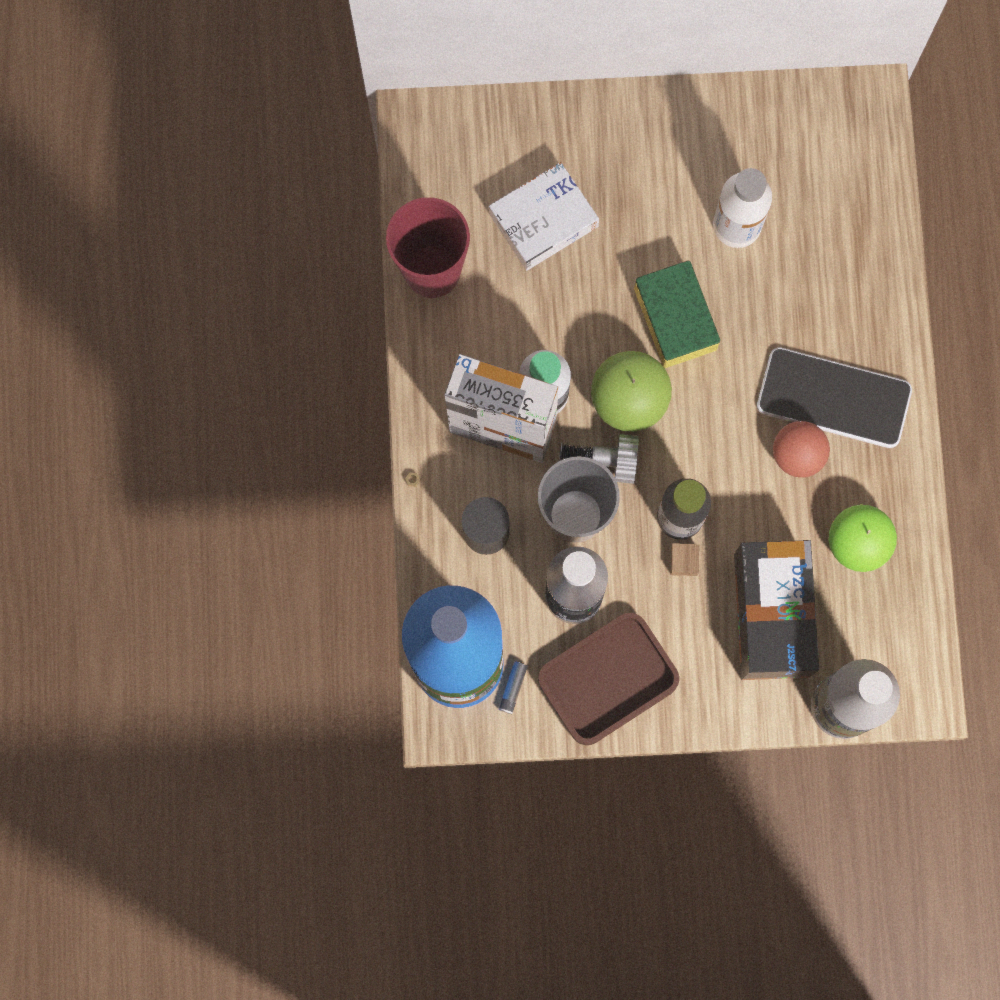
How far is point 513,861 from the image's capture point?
265.0 cm

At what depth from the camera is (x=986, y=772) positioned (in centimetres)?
266.6

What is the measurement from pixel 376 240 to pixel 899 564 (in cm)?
98.3

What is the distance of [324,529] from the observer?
2729mm

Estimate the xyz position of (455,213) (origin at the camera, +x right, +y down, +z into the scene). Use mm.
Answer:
(-43, -278, 2059)

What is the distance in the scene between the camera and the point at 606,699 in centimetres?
207.5

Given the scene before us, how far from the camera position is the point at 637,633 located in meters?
2.087

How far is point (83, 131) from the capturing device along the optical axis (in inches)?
111.43

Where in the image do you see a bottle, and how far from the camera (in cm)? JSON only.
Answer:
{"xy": [683, 508], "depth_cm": 199.6}

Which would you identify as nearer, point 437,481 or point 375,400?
point 437,481

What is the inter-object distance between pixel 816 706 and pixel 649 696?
16.3 cm

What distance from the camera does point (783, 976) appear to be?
2622mm

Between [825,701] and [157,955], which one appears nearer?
[825,701]

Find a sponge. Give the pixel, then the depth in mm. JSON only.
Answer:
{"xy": [677, 314], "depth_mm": 2112}

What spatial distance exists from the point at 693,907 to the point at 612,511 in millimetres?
805

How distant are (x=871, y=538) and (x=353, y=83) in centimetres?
113.8

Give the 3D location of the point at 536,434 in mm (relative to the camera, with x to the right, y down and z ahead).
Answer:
(34, -62, 1999)

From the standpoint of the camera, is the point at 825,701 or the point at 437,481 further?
the point at 437,481

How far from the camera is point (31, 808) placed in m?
2.666
